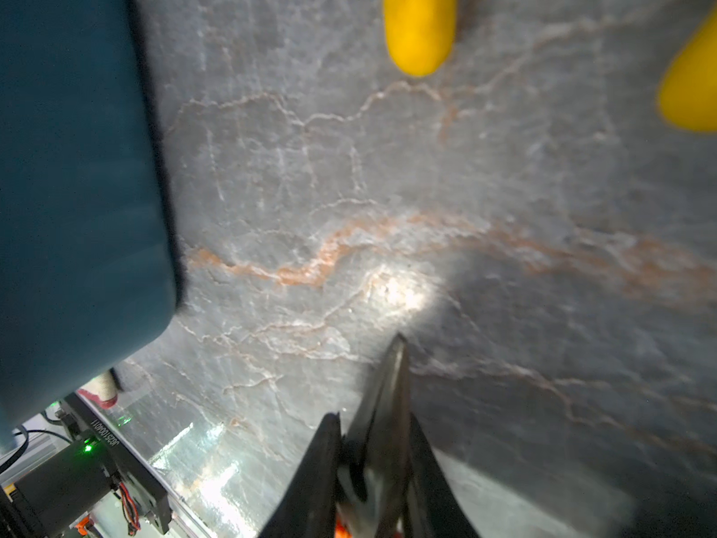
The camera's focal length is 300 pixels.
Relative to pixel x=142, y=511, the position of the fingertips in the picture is higher.
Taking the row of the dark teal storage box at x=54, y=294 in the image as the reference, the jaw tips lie below it.
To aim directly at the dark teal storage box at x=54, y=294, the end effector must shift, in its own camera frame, up.
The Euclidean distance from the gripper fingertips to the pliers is 0.017 m.
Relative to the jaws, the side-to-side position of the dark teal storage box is 0.094 m to the left.
